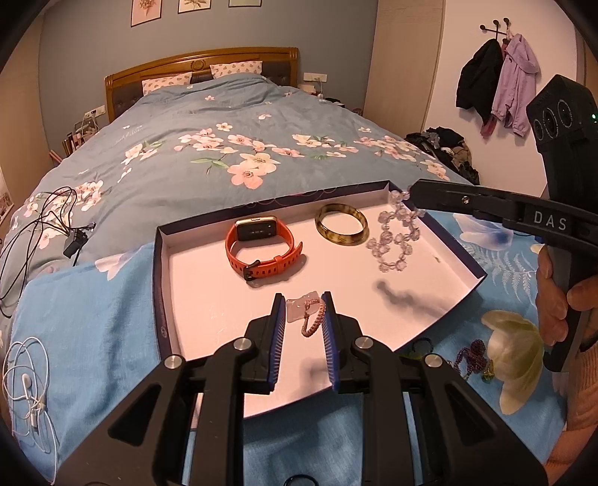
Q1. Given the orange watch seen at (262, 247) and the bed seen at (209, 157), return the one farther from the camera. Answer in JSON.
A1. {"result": "bed"}

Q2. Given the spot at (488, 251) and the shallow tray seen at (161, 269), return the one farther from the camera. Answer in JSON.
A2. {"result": "spot at (488, 251)"}

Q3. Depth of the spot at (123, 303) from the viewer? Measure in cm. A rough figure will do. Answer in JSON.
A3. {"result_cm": 16}

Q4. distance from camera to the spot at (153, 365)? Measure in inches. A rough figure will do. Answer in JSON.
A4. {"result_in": 5}

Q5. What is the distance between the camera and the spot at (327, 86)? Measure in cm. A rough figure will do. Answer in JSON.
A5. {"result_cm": 200}

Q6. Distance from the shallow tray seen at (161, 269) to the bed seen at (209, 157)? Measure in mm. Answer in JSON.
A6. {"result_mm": 363}

